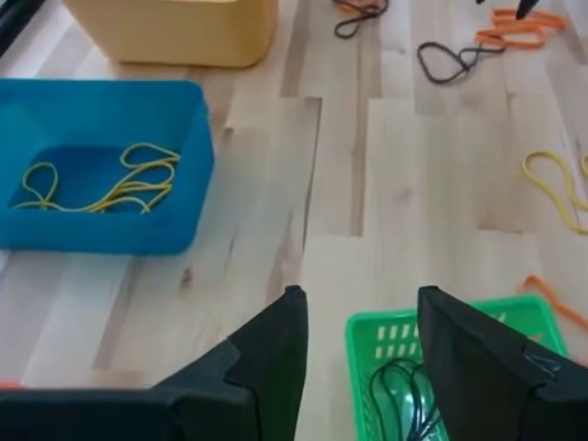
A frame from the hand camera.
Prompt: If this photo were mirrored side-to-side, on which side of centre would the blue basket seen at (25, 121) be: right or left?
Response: Right.

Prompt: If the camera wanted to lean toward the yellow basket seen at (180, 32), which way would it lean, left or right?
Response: Left.

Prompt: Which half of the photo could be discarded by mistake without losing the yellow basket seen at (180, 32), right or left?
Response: Right.

